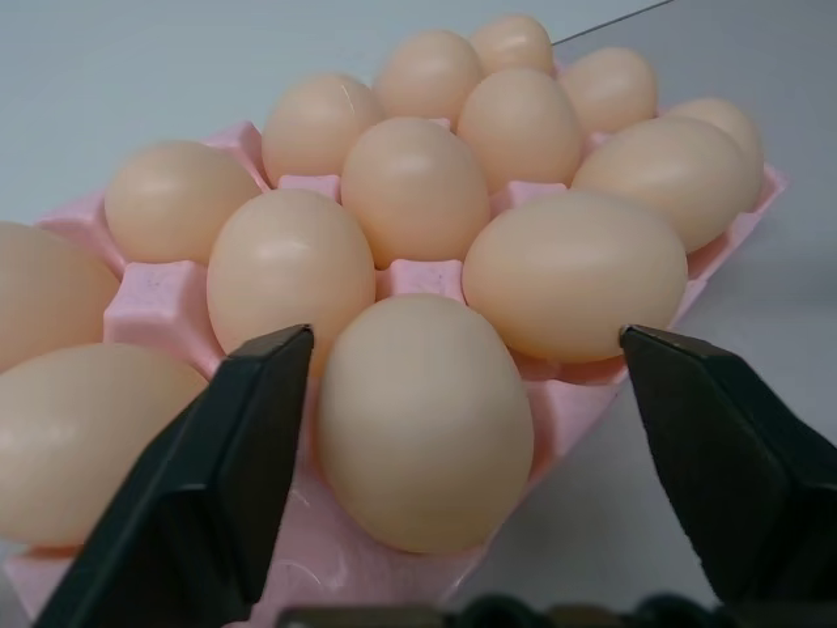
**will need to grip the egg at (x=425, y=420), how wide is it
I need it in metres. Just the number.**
0.039

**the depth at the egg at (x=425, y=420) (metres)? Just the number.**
0.082

